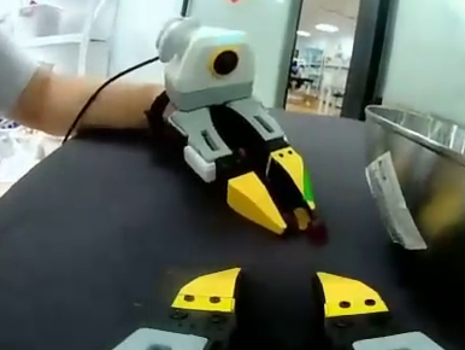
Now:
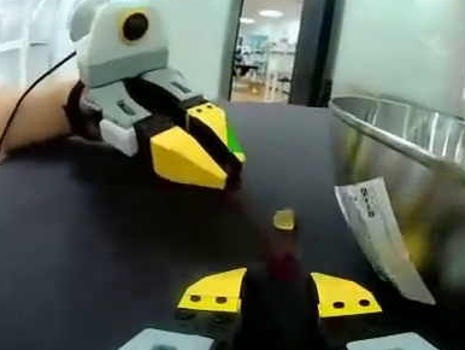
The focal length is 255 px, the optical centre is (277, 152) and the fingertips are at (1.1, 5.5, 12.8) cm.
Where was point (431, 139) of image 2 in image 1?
[451, 143]
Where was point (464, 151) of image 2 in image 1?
out of view
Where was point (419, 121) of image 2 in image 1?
[438, 127]
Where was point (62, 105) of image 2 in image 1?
[143, 110]
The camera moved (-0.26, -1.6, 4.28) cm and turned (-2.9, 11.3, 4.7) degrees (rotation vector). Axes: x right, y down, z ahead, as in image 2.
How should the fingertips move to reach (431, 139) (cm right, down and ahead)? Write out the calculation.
Match in image 1: (451, 143)
Lens distortion: too large to triangulate
Depth ≈ 16.1 cm
Right of the camera ≈ 11.2 cm
Down from the camera ≈ -1.0 cm
Offset = (right, down, depth) - fingertips = (11.2, -1.0, 16.1) - (1.1, 5.5, 12.8) = (10.1, -6.5, 3.3) cm
Is that point where the fingertips would close? no
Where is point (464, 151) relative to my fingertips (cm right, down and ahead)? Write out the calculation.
Match in image 1: out of view, so can't triangulate
Depth ≈ 15.3 cm
Right of the camera ≈ 13.9 cm
Down from the camera ≈ -0.1 cm
Offset = (right, down, depth) - fingertips = (13.9, -0.1, 15.3) - (1.1, 5.5, 12.8) = (12.8, -5.6, 2.5) cm
Is that point where the fingertips would close? no
